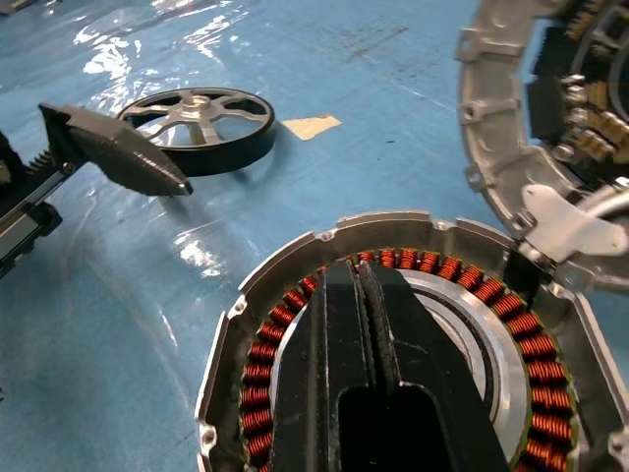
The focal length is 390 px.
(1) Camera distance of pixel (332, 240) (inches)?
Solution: 5.2 inches
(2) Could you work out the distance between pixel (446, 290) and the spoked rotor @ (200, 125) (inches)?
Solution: 5.8 inches
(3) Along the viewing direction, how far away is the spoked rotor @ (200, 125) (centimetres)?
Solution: 19.7 centimetres
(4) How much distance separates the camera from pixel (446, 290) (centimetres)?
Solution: 11.4 centimetres
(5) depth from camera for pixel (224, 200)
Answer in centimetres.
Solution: 20.1 centimetres
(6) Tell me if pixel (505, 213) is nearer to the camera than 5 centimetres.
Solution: nope
